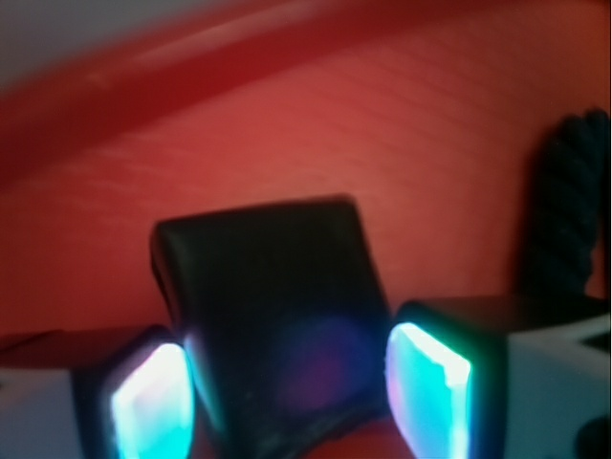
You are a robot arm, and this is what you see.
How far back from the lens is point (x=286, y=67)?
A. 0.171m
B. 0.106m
B
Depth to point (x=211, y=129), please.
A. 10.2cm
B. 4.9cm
A
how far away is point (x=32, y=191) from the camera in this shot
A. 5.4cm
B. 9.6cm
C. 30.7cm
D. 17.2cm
B
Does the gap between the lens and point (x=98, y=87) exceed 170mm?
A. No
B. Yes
A
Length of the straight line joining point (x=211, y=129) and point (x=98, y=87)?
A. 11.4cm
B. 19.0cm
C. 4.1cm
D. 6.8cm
C
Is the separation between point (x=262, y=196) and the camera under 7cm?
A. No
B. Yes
A
